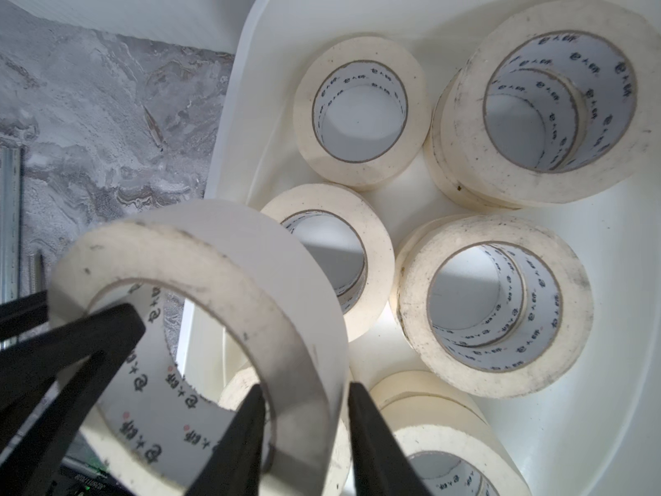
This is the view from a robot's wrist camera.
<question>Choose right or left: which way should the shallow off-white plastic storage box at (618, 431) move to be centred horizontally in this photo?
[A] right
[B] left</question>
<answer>B</answer>
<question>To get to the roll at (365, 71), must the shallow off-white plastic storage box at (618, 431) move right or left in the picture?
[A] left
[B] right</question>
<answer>A</answer>
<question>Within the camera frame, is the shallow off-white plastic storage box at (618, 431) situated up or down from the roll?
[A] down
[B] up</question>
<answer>A</answer>
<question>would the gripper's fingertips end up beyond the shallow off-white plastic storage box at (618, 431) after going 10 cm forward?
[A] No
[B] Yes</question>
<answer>B</answer>
